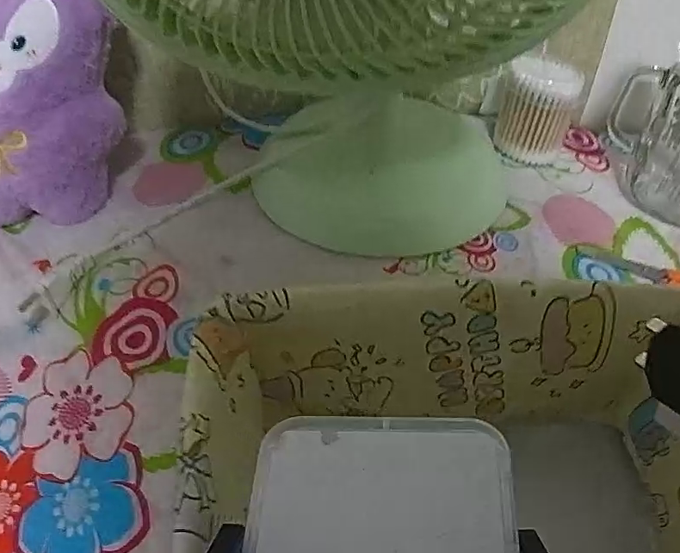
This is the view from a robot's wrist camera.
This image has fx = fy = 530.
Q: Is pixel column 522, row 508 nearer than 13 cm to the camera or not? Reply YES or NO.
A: NO.
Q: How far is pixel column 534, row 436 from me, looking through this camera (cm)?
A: About 22.3 cm.
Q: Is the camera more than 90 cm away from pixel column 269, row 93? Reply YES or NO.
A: NO.
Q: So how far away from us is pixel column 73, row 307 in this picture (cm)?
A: About 29.4 cm.
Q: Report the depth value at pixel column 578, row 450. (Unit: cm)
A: About 21.7 cm.
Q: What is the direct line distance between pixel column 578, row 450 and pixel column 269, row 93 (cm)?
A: About 34.5 cm.
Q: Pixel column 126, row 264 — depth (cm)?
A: About 31.7 cm.
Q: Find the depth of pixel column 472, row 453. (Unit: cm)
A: About 10.5 cm.
